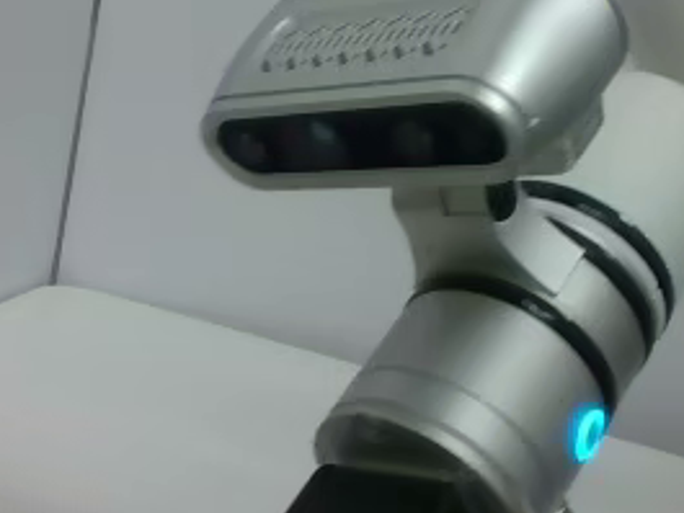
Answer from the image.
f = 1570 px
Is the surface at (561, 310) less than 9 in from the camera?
nope
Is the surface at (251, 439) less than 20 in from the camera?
nope
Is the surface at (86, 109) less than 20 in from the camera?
nope
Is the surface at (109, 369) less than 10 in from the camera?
nope
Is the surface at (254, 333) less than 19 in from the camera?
nope
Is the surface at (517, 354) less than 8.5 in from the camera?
nope
